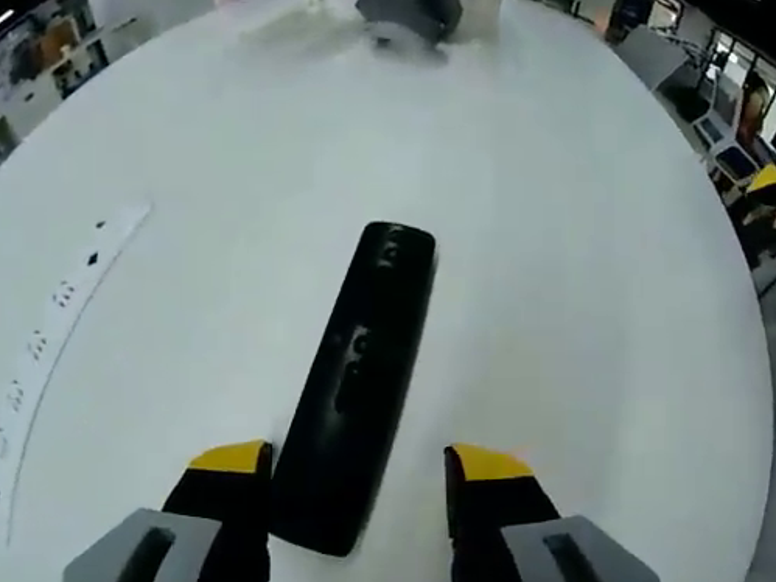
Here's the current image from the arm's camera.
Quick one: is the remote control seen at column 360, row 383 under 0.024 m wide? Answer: no
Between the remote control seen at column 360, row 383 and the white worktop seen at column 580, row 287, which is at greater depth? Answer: white worktop
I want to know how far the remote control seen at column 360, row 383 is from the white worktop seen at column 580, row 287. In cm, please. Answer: 14.6
